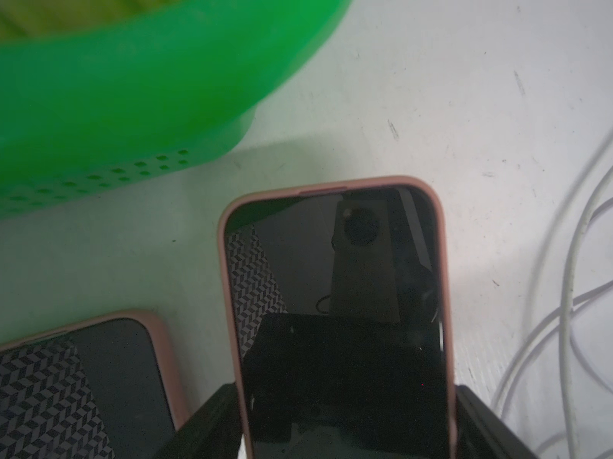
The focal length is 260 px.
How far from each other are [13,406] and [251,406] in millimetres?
94

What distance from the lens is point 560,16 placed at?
0.18 m

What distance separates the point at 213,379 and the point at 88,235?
84 millimetres

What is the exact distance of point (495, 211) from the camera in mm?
155

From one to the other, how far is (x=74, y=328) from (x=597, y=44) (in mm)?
360

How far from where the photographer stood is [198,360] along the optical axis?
12.2cm

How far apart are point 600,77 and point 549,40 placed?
0.05m

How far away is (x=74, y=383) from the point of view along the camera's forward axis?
0.11m

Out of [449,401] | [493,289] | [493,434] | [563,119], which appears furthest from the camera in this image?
[563,119]

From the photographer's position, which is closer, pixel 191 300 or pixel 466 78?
pixel 191 300

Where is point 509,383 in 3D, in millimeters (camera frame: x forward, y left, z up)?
(146, -121, -85)

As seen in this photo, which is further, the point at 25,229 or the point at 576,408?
the point at 576,408

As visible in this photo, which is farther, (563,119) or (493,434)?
(563,119)

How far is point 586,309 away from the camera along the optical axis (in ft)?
0.52

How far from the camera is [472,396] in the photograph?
0.07 metres

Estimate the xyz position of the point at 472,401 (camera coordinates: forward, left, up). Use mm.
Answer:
(73, -49, -47)

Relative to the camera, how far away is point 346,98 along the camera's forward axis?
145 millimetres

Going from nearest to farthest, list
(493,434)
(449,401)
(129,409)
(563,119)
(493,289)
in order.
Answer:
(493,434) < (449,401) < (129,409) < (493,289) < (563,119)

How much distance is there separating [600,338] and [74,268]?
30.0 cm

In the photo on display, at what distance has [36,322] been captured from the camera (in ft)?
0.37

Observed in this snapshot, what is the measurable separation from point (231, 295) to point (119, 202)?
73 millimetres

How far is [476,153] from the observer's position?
0.16 metres

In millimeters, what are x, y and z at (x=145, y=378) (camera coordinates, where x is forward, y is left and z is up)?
(110, 68, -59)
